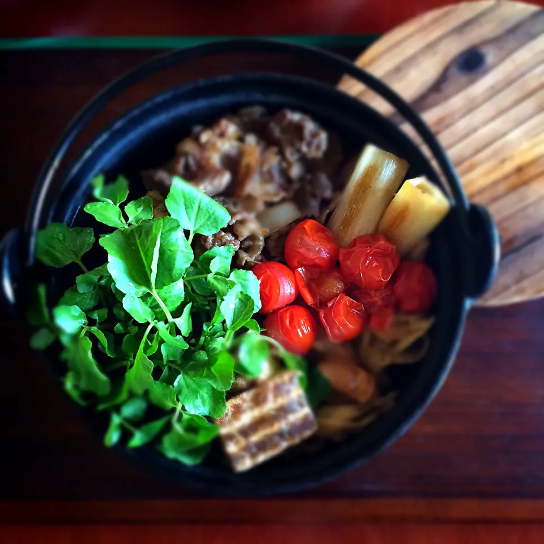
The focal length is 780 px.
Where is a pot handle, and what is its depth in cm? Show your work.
Pixel: (234, 48)
Opposite edges: (64, 130), (404, 102)
Span in the image = √((404 - 64)² + (130 - 102)²) = 341 px
Actual span ≈ 19.3 cm
Distance = focal length × actual span / span in the image = 780 × 19.3 / 341 = 44.1 cm
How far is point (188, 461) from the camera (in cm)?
45.5
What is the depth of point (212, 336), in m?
0.337
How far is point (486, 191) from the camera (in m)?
0.567
